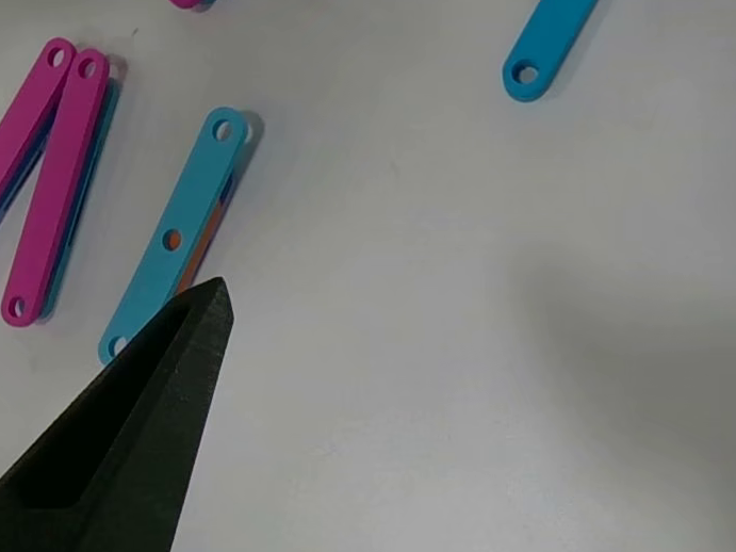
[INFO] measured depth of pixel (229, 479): 281 mm
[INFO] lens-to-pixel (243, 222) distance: 302 mm
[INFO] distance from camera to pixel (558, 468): 232 mm
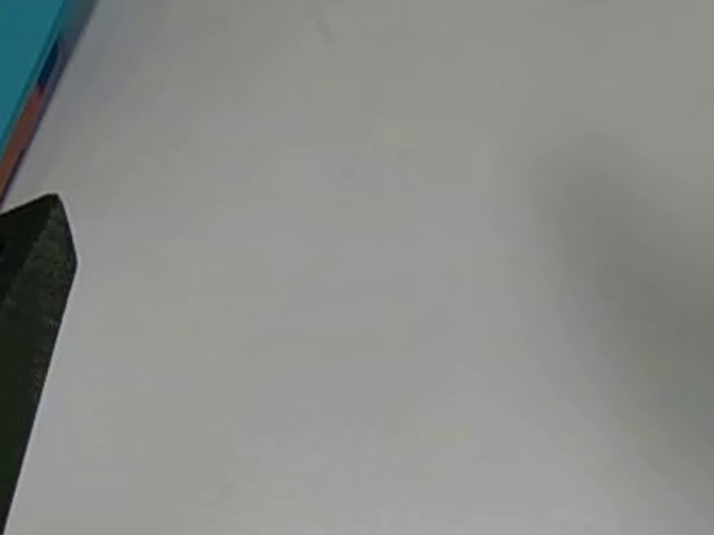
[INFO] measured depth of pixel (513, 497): 248 mm
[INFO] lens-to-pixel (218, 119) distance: 286 mm
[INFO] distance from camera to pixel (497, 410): 252 mm
